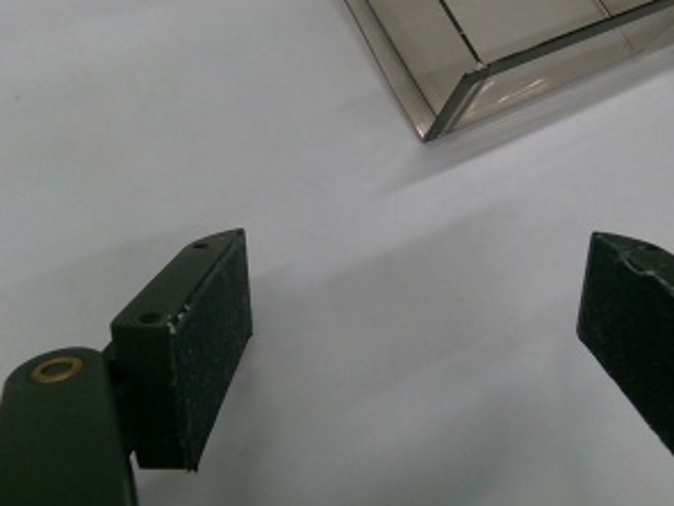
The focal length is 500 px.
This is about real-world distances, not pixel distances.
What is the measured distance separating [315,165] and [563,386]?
0.269ft

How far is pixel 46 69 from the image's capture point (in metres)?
0.129

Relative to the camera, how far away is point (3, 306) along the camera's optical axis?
0.111 m

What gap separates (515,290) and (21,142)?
0.126 metres

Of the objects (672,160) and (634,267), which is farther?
(672,160)

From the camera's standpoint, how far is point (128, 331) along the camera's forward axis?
6.4 cm

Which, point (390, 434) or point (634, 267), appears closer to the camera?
point (634, 267)

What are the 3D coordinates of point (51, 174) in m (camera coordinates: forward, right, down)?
(0.121, -0.068, -0.019)

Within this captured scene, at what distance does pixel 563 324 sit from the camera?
0.394 feet

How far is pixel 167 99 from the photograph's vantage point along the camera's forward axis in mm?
130

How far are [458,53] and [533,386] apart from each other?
3.68 inches

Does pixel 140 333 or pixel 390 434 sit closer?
pixel 140 333

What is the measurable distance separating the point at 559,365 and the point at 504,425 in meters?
0.020

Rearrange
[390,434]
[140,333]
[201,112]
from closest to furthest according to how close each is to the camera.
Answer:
[140,333] → [390,434] → [201,112]

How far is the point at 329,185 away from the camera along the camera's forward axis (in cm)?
12.6

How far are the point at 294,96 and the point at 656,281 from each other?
3.82 inches

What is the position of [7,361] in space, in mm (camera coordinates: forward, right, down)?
(108, -69, 23)

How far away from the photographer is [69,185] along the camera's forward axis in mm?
121

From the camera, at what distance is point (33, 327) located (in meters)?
0.110

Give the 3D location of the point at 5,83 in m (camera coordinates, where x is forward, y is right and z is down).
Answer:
(0.127, -0.082, -0.042)

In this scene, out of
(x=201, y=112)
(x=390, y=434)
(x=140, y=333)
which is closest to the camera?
(x=140, y=333)

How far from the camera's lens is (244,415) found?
0.108 m
